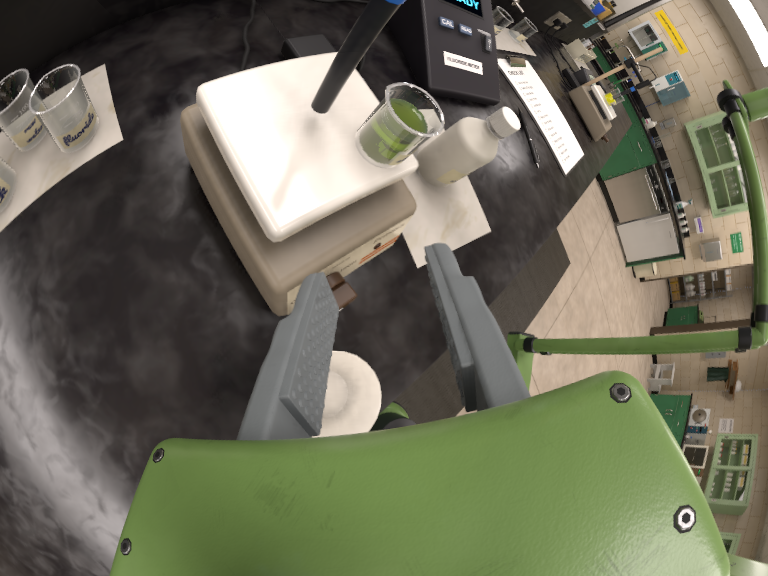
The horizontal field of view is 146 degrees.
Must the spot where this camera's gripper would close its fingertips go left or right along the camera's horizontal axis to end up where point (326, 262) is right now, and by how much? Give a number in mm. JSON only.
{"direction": "left", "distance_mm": 37}

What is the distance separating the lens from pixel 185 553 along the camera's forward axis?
0.03 metres

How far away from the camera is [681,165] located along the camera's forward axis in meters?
2.30

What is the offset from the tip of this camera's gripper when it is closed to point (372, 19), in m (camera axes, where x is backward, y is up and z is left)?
(0.056, 0.102, 0.002)

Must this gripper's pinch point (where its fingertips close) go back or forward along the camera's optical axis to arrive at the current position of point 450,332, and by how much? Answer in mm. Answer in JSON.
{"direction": "back", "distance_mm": 64}

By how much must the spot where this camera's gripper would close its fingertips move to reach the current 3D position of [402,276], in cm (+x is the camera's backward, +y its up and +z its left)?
(-16.3, 0.2, -2.1)

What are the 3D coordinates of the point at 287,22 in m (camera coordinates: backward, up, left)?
(-0.273, 0.349, 0.127)

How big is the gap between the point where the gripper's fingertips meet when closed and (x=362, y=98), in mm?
133

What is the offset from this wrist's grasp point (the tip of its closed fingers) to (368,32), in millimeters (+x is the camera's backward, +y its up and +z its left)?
(49, 101, 4)

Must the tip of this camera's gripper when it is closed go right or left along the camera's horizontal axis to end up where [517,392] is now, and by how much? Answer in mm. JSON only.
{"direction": "right", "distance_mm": 31}

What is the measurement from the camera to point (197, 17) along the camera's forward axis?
0.21 m

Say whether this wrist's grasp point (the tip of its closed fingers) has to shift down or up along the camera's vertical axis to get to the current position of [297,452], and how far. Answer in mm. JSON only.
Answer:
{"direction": "down", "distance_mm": 38}

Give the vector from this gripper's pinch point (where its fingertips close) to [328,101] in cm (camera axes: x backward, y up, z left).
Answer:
(0.1, 9.5, 2.9)

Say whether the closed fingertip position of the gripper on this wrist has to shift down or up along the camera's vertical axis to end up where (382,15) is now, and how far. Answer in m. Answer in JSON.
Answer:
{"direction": "up", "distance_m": 0.102}

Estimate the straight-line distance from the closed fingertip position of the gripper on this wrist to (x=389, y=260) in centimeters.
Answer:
15.9

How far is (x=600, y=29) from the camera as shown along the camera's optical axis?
83.7 centimetres

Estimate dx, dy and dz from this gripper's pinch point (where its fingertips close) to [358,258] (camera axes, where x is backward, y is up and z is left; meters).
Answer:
(-0.099, 0.015, 0.018)

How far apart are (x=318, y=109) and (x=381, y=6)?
0.256 ft
